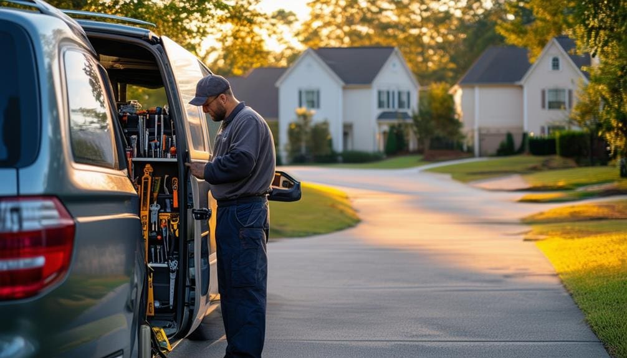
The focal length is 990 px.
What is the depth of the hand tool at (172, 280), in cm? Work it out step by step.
Edges: (172, 260), (172, 307)
Actual size across the line of sight ≈ 34.7 cm
Size in pixels = 307 - 260 = 47 px
Depth = focal length * actual size / size in pixels = 990 * 34.7 / 47 = 730.9 cm
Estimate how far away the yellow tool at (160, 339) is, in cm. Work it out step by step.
Edges: (155, 326), (168, 352)
Actual size across the line of sight ≈ 18.4 cm
Size in pixels = sqrt((168 - 155)^2 + (352 - 326)^2) = 29 px
Depth = focal length * actual size / size in pixels = 990 * 18.4 / 29 = 628.1 cm
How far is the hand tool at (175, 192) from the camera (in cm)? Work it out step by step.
Edges: (174, 177), (175, 208)
Actual size across the line of sight ≈ 23.8 cm
Size in pixels = sqrt((175 - 174)^2 + (208 - 177)^2) = 31 px
Depth = focal length * actual size / size in pixels = 990 * 23.8 / 31 = 760.1 cm
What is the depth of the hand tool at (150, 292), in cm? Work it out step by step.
Edges: (151, 269), (150, 316)
Actual size across the line of sight ≈ 34.0 cm
Size in pixels = sqrt((151 - 150)^2 + (316 - 269)^2) = 47 px
Depth = focal length * actual size / size in pixels = 990 * 34.0 / 47 = 716.2 cm
